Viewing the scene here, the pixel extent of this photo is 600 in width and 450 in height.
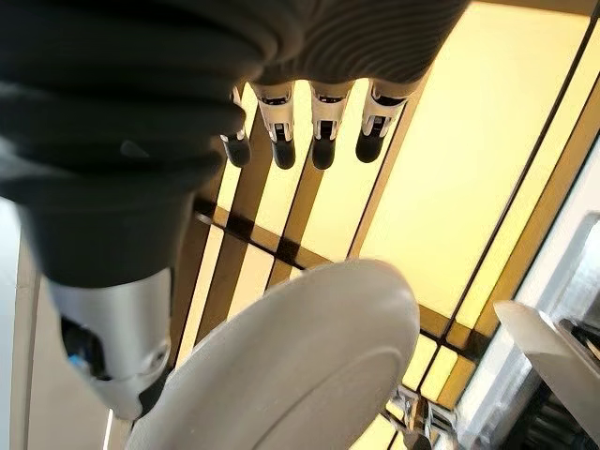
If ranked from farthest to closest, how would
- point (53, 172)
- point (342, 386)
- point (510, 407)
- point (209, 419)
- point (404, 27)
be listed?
1. point (510, 407)
2. point (342, 386)
3. point (209, 419)
4. point (404, 27)
5. point (53, 172)

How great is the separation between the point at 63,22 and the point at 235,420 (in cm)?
13.7

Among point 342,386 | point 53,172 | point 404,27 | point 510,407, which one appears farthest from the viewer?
point 510,407

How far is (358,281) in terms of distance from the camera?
0.542ft

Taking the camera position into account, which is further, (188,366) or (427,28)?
(188,366)

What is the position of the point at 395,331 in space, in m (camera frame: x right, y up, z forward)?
(0.068, -0.057, 0.184)

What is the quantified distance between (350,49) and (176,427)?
5.64 inches

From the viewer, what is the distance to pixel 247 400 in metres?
0.128

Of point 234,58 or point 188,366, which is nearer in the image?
point 234,58

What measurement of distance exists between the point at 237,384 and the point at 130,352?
7.2 cm

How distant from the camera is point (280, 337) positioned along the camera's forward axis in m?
0.136

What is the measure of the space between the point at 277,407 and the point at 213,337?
44 millimetres

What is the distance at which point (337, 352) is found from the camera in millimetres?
155

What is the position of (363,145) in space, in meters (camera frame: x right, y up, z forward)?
(0.041, 0.049, 0.155)

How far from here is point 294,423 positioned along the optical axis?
0.154m

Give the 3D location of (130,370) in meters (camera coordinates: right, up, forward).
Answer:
(-0.035, -0.030, 0.068)

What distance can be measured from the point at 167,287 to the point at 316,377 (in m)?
0.110

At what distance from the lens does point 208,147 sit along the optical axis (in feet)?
0.203

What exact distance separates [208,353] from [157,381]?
0.199 feet

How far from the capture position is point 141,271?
61 mm

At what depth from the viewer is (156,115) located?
0.050m

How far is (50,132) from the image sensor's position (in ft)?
0.146

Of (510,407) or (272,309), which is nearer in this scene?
(272,309)
